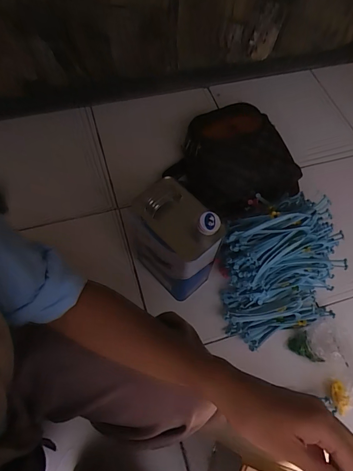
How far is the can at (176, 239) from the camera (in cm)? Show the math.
Edges: (134, 200), (208, 278)
Real span ≈ 22.8 cm
Span in the image = √((208 - 134)² + (278 - 200)²) = 108 px
Focal length ≈ 330 px
Depth = focal length · real span / span in the image = 330 · 22.8 / 108 = 69.7 cm
